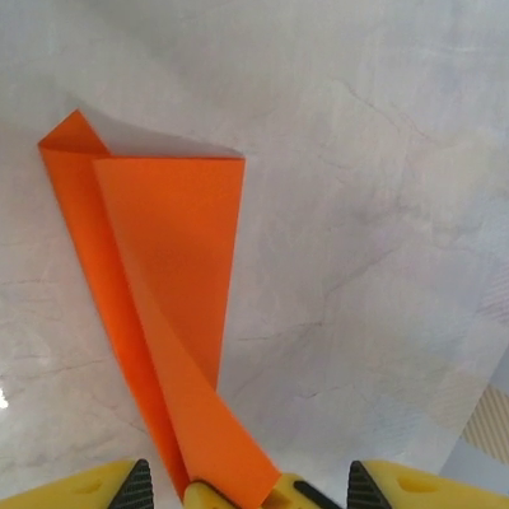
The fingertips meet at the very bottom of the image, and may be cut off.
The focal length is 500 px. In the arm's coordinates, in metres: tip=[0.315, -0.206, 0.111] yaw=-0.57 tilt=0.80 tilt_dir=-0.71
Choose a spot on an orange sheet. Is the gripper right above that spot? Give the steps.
Orange sheet: at (152, 222)
Going straight down, the gripper lands at: (21, 301)
Error right in the picture ≈ 0.046 m
Error up in the picture ≈ 0.014 m
Picture right, in the arm's axes = (cos(yaw), sin(yaw)) = (cos(-0.57), sin(-0.57)) = (0.842, -0.540)
Picture up, in the arm's axes = (-sin(yaw), cos(yaw)) = (0.540, 0.842)
Move = error right * picture right + error up * picture up = 0.046 * (0.842, -0.540) + 0.014 * (0.540, 0.842) = (0.046, -0.013) m
Goal = tip + move = (0.315, -0.206) + (0.046, -0.013) = (0.361, -0.219) m
Distance to move = sqrt(0.046^2 + (-0.013)^2) = 0.048 m
Lined up (within 0.02 m)? 0.048 >= 0.02, so no
